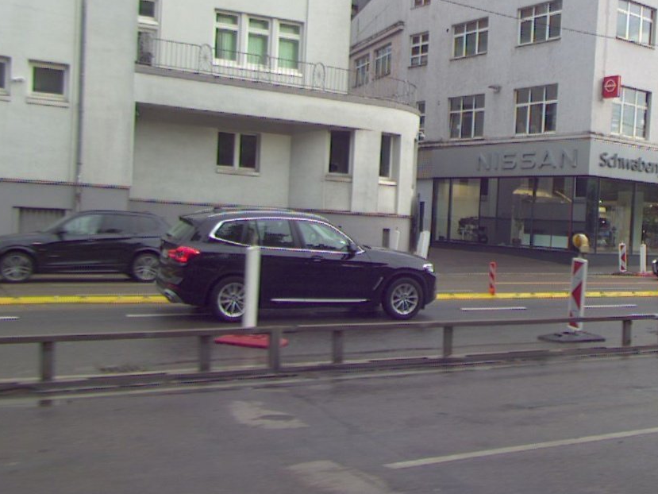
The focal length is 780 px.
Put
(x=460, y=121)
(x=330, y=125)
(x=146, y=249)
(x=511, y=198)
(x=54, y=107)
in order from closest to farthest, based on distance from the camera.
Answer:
1. (x=146, y=249)
2. (x=54, y=107)
3. (x=330, y=125)
4. (x=460, y=121)
5. (x=511, y=198)

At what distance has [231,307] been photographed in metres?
12.9

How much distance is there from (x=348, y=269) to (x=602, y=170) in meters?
25.0

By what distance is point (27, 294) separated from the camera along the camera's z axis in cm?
1356

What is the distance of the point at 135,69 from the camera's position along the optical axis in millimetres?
24844

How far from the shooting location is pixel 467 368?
8960mm

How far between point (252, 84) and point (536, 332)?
18280 millimetres

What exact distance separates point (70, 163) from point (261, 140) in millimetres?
6849

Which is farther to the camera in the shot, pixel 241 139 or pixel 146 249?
pixel 241 139

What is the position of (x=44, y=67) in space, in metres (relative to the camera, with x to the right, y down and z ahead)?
(-8.28, -5.06, 24.06)

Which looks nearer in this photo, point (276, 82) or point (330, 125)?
point (276, 82)

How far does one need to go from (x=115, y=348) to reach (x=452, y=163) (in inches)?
1320

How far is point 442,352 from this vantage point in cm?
947

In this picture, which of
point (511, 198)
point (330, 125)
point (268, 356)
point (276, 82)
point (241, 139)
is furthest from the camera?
point (511, 198)

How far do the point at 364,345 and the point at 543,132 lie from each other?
92.7ft

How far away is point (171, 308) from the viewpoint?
1177 cm

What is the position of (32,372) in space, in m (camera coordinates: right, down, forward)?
(-2.78, 1.14, 7.74)

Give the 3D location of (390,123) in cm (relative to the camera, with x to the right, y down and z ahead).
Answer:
(232, -440, 2900)

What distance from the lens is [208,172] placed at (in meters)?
27.6

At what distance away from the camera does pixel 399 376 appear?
8.46 m

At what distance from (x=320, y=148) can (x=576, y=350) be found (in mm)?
19056

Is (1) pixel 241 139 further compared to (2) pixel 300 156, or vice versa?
(1) pixel 241 139

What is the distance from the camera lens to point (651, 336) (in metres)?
11.1
